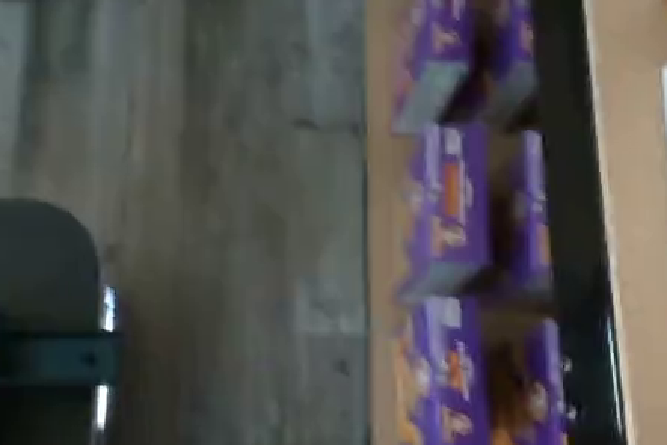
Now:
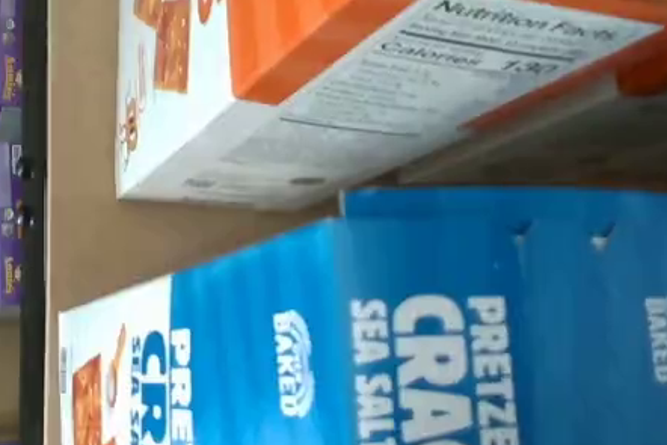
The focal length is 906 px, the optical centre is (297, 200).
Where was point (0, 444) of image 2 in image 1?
out of view
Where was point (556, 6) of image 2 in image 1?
out of view
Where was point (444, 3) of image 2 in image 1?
out of view
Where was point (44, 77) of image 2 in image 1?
[592, 281]
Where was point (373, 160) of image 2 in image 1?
out of view
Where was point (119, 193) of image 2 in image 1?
out of view
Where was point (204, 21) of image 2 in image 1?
out of view
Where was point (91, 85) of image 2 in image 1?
[655, 293]
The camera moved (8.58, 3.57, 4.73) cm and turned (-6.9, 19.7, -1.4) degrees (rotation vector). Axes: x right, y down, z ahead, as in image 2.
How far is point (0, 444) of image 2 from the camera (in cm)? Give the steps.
In image 1: out of view, so can't triangulate
Depth by eye ≈ 71.9 cm
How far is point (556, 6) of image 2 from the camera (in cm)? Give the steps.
In image 1: out of view, so can't triangulate
Depth by eye ≈ 16.2 cm
